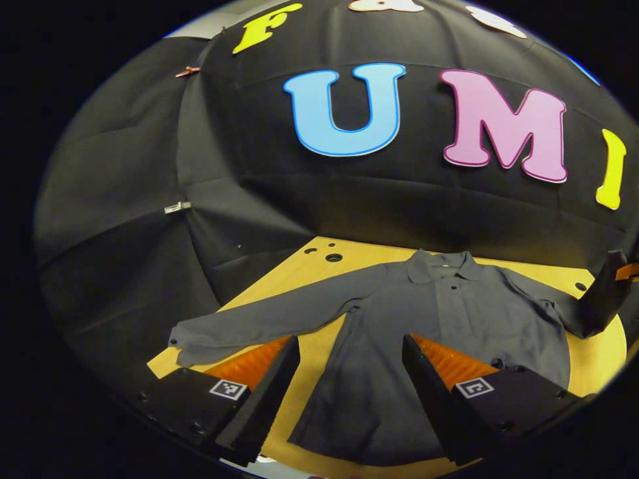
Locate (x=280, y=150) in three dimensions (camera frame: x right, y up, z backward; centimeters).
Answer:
(-13.3, 32.2, -62.3)

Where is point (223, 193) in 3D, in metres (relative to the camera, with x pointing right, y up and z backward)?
(-0.382, 0.204, -0.759)

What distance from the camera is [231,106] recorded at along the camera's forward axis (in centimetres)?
59.2

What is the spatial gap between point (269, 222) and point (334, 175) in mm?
343

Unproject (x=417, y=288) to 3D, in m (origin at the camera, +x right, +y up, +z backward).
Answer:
(0.237, -0.137, -0.467)

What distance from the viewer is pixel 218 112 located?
627 mm

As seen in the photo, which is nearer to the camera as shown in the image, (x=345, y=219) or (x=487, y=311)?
(x=487, y=311)

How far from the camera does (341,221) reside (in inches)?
27.34

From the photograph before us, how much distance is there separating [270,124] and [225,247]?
543mm

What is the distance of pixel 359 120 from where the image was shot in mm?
461

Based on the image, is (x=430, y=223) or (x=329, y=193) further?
(x=329, y=193)

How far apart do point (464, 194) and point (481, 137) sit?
182mm

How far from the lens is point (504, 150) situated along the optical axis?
318 millimetres

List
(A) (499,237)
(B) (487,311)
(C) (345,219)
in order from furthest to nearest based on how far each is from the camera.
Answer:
(C) (345,219) → (A) (499,237) → (B) (487,311)

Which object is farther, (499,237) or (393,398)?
(499,237)

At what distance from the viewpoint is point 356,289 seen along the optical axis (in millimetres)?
496

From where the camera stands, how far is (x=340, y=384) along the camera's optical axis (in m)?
0.261

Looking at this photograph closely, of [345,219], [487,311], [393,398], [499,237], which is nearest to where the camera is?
[393,398]

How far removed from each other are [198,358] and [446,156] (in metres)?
0.747

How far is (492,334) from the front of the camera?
269 mm

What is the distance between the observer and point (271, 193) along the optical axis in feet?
2.436

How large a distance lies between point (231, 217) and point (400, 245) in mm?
626

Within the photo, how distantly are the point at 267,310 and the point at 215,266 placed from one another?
459 millimetres
